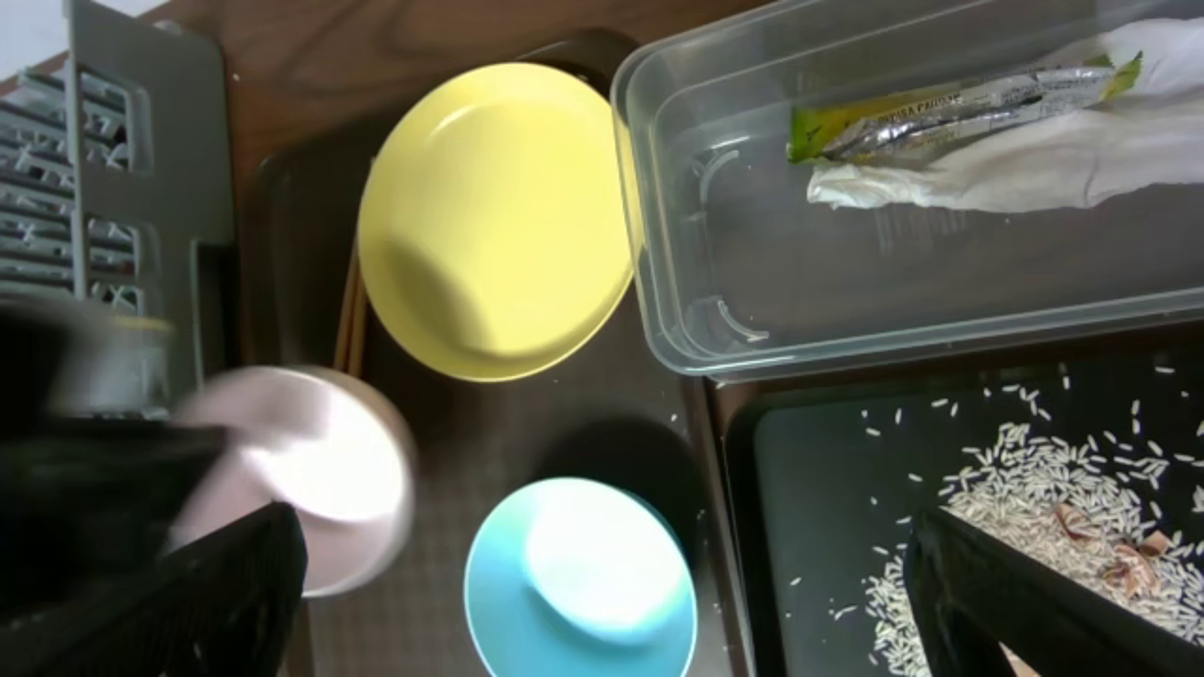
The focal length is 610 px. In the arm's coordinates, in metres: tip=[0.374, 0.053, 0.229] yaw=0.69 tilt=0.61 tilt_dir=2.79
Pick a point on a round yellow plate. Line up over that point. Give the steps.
Round yellow plate: pixel (495, 260)
Spot straight below the gripper: (749, 442)
Error right in the image: about -0.148 m
Error up in the image: about 0.105 m
Image right, in the arm's axes = (cos(yaw), sin(yaw)) = (cos(0.69), sin(0.69)) = (0.771, 0.637)
Image up, in the arm's axes = (-sin(yaw), cos(yaw)) = (-0.637, 0.771)
Move = error right * image right + error up * image up = -0.148 * (0.771, 0.637) + 0.105 * (-0.637, 0.771) = (-0.181, -0.013) m
Goal = tip + move = (0.374, 0.053) + (-0.181, -0.013) = (0.193, 0.040) m
Length of the move = sqrt((-0.181)^2 + (-0.013)^2) = 0.181 m
Lined up before the move (within 0.02 m)? 0.181 >= 0.02, so no
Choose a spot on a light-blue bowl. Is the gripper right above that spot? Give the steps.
Light-blue bowl: pixel (537, 640)
Spot straight below the gripper: (749, 442)
Error right in the image: about -0.111 m
Error up in the image: about -0.108 m
Image right, in the arm's axes = (cos(yaw), sin(yaw)) = (cos(0.69), sin(0.69)) = (0.771, 0.637)
Image up, in the arm's axes = (-sin(yaw), cos(yaw)) = (-0.637, 0.771)
Move = error right * image right + error up * image up = -0.111 * (0.771, 0.637) + (-0.108) * (-0.637, 0.771) = (-0.017, -0.154) m
Goal = tip + move = (0.374, 0.053) + (-0.017, -0.154) = (0.357, -0.101) m
Length of the move = sqrt((-0.017)^2 + (-0.154)^2) = 0.155 m
Lined up (within 0.02 m)? 0.155 >= 0.02, so no
